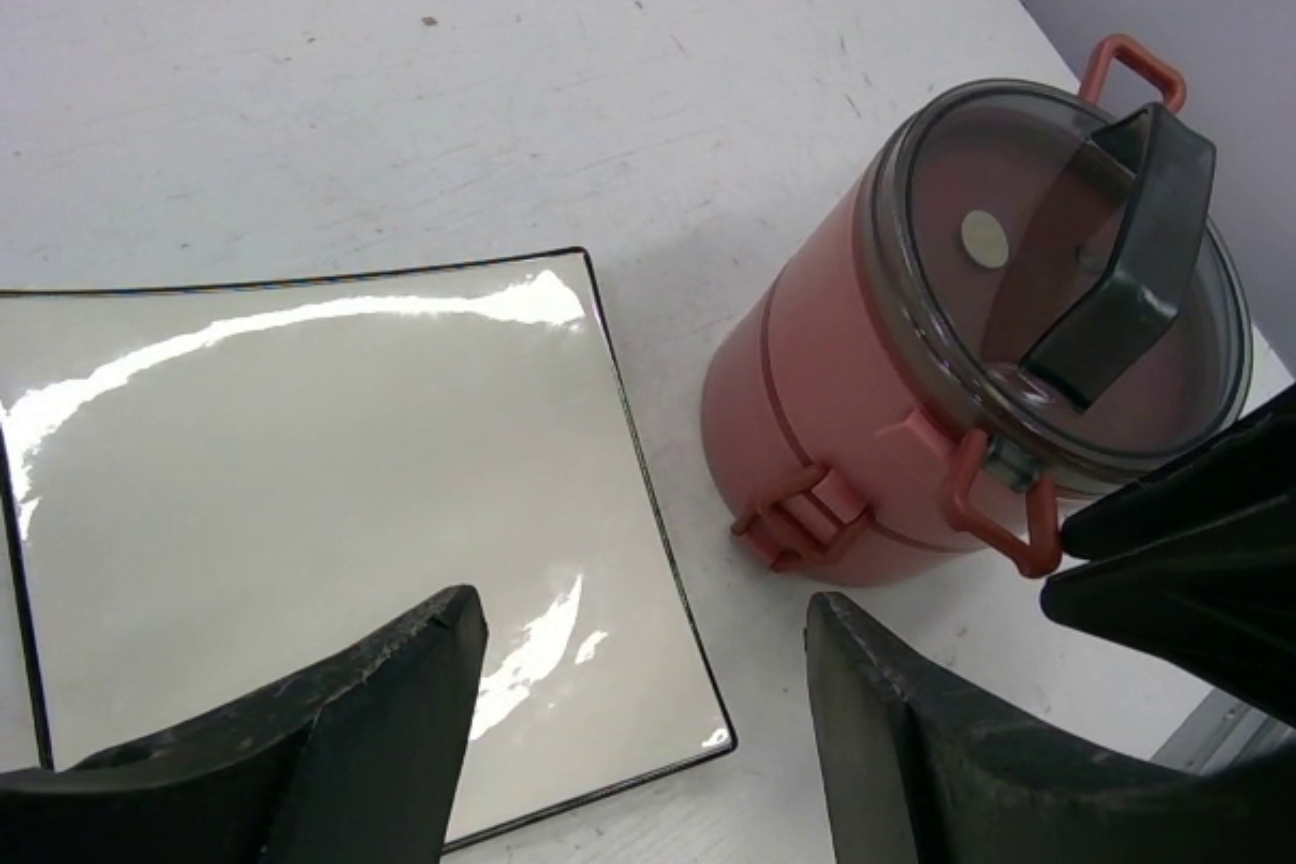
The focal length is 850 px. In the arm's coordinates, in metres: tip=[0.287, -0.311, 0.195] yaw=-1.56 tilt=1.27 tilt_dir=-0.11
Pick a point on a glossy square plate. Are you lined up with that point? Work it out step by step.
Glossy square plate: at (254, 468)
Spot straight below the gripper: (483, 720)
Offset right in the image: about -0.091 m
Offset up in the image: about 0.087 m
Image right, in the arm's axes = (cos(yaw), sin(yaw)) = (cos(-1.56), sin(-1.56)) = (0.011, -1.000)
Image up, in the arm's axes = (-sin(yaw), cos(yaw)) = (1.000, 0.011)
Move = offset right * image right + offset up * image up = -0.091 * (0.011, -1.000) + 0.087 * (1.000, 0.011) = (0.086, 0.092) m
New position = tip + move = (0.287, -0.311) + (0.086, 0.092) = (0.373, -0.219) m
Length of the move = sqrt(0.086^2 + 0.092^2) = 0.126 m
Lined up (within 0.02 m)? 0.126 >= 0.02, so no
